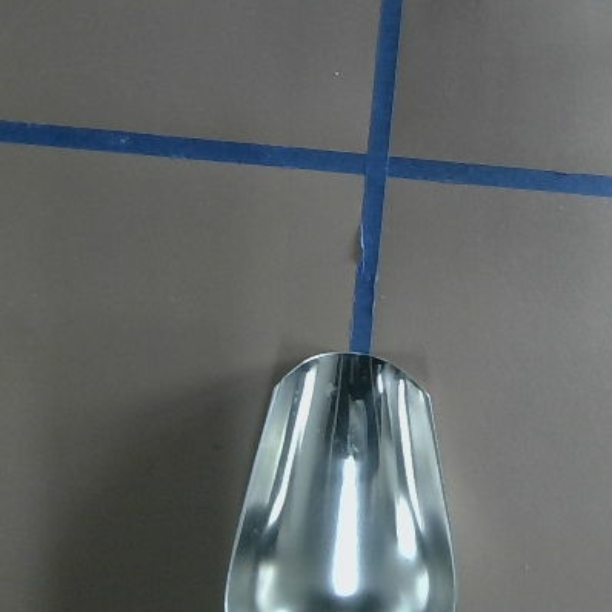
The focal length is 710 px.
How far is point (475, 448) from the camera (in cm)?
34.2
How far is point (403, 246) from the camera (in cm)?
33.8
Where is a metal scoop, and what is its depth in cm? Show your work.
Position in the image: (343, 538)
Endpoints: (248, 488), (442, 488)
Size in pixels = 442 - 248 = 194 px
True size ≈ 8.7 cm
Distance = focal length * true size / size in pixels = 710 * 8.7 / 194 = 31.8 cm
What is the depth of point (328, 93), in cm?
33.6
